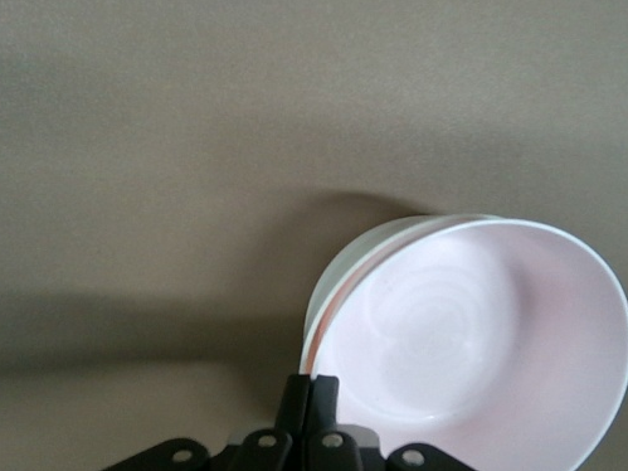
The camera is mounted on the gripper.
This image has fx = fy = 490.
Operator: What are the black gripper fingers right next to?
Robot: They are right next to the rims of the nested bowls.
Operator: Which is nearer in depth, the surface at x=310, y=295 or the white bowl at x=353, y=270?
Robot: The white bowl at x=353, y=270
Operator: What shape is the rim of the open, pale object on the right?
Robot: Its rim is round.
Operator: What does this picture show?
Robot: A black gripper is at the edge of some pale nested bowls on a plain grayish-beige surface.
